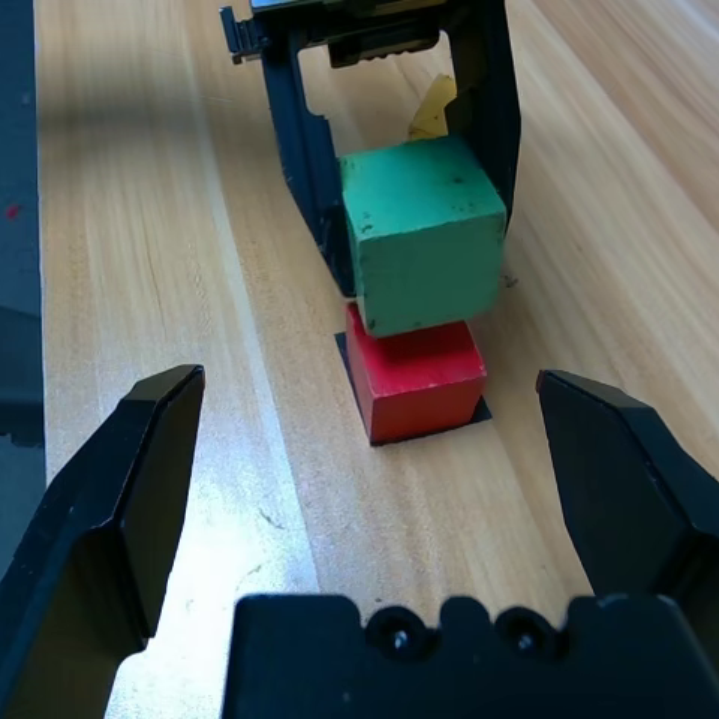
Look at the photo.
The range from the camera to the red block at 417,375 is 19.5cm.
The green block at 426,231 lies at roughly 15.4cm from the camera.
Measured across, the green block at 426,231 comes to 4.2cm.
